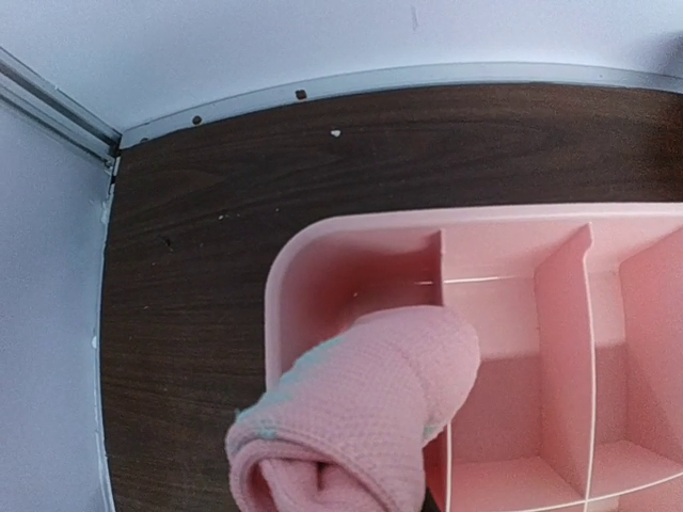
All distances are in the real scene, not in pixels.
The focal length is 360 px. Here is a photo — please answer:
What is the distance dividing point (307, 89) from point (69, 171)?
0.798 feet

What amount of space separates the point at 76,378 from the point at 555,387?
0.37m

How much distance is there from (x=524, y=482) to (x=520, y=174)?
0.575 ft

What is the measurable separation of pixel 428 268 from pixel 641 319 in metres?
0.13

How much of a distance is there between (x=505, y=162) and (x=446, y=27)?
0.346 ft

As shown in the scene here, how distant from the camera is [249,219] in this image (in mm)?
230

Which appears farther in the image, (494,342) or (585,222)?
(494,342)

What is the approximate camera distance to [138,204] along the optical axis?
0.26m

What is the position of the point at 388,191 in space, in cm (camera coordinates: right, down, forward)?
(2.3, -4.6, 21.6)

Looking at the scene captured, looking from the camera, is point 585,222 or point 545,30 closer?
point 585,222

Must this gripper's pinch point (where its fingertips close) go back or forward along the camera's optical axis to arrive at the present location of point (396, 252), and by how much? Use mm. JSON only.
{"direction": "forward", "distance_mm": 56}

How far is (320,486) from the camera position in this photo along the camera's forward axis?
0.216 ft

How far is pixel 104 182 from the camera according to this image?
308mm

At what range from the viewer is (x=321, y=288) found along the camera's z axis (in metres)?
0.16

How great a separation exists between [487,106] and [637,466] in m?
0.23

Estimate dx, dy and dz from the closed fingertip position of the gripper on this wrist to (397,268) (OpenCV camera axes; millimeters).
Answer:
(21, -52, 75)

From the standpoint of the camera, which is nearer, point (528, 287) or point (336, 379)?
point (336, 379)

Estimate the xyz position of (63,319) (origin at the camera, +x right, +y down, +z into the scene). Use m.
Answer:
(-0.261, 0.048, 0.252)

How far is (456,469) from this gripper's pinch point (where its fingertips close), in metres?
0.11

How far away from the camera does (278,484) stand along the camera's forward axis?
60 mm

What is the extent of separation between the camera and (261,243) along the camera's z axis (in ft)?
0.74

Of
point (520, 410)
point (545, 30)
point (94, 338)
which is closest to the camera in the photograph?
point (520, 410)

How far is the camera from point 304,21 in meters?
0.20

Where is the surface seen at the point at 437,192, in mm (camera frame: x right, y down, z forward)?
(52, -45, 210)

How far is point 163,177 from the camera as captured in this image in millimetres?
254

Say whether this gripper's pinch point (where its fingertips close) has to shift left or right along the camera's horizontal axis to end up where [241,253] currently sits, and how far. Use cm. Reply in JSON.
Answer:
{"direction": "left", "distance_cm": 7.2}

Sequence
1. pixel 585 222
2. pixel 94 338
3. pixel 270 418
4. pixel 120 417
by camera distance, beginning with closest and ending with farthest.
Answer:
pixel 270 418, pixel 585 222, pixel 120 417, pixel 94 338
